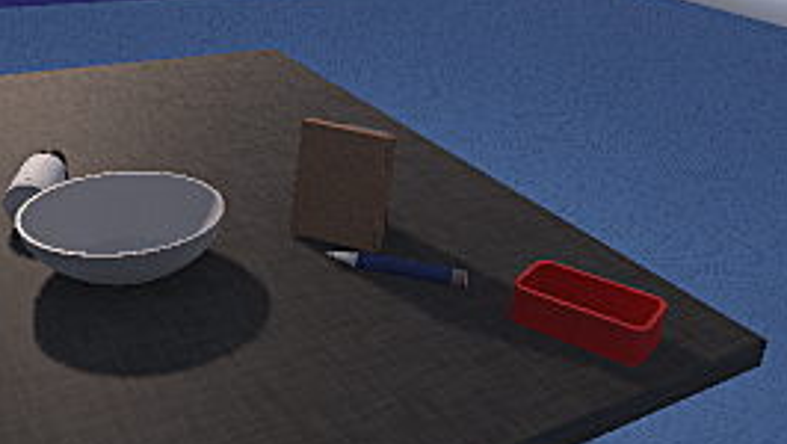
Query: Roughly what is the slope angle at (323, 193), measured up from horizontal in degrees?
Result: 76
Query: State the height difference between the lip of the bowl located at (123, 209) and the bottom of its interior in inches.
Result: 2
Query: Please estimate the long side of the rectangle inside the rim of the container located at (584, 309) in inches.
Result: 4
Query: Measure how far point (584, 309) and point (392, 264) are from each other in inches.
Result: 7
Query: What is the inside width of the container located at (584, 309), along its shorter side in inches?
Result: 2
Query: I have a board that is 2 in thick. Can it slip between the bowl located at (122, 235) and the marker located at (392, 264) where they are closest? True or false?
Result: True.
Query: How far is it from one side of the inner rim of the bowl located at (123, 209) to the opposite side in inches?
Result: 7
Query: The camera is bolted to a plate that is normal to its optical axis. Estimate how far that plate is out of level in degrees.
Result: 64
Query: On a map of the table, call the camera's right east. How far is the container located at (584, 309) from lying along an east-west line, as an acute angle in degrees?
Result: 35
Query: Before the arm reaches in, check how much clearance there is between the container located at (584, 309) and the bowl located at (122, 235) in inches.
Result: 10
